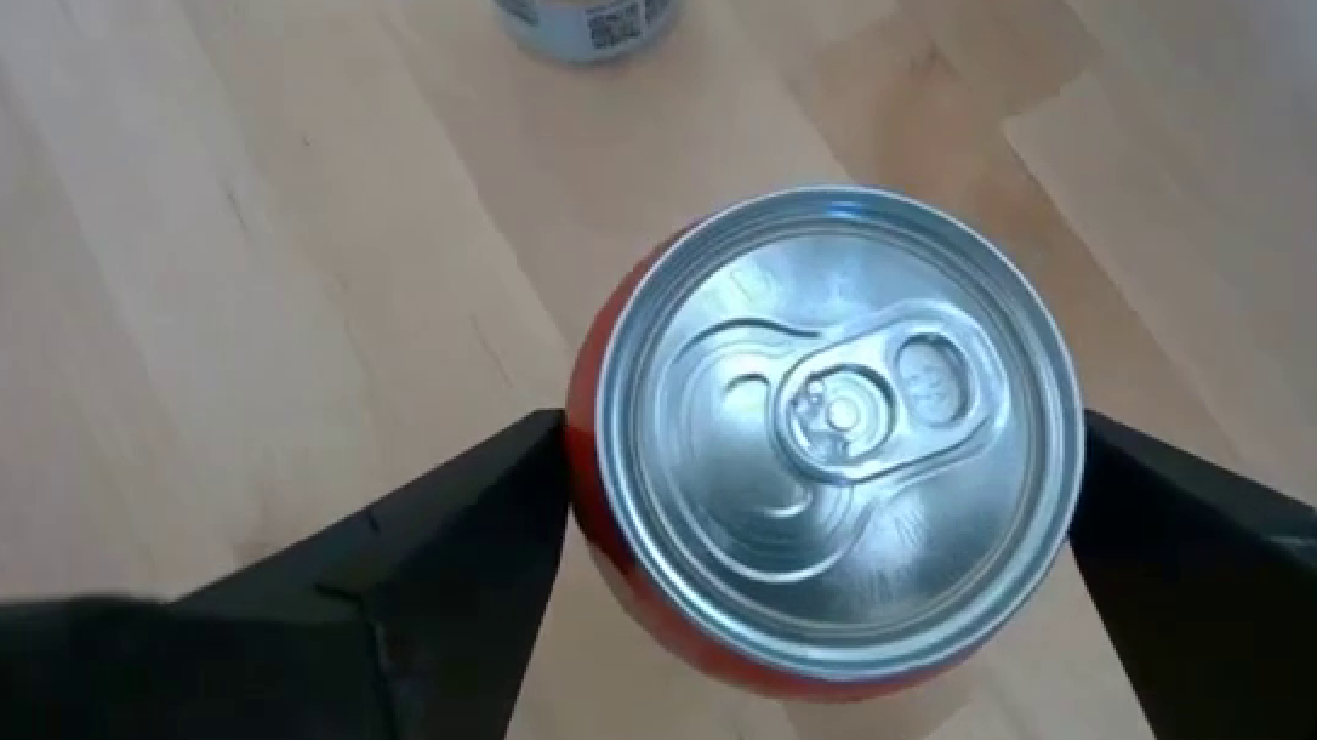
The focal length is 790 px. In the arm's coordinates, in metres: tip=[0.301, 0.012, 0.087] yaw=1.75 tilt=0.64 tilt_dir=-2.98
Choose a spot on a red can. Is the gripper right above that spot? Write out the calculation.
Red can: pixel (823, 430)
Spot straight below the gripper: (820, 449)
Gap right in the image ~ -0.003 m
Gap up in the image ~ 0.000 m
Image right, in the arm's axes = (cos(yaw), sin(yaw)) = (cos(1.75), sin(1.75)) = (-0.178, 0.984)
Image up, in the arm's axes = (-sin(yaw), cos(yaw)) = (-0.984, -0.178)
Move = gap right * image right + gap up * image up = -0.003 * (-0.178, 0.984) + 0.000 * (-0.984, -0.178) = (0.001, -0.003) m
New position = tip + move = (0.301, 0.012) + (0.001, -0.003) = (0.302, 0.009) m
Distance to move = sqrt(0.001**2 + (-0.003)**2) = 0.003 m
Lined up (within 0.02 m)? 0.003 < 0.02, so yes
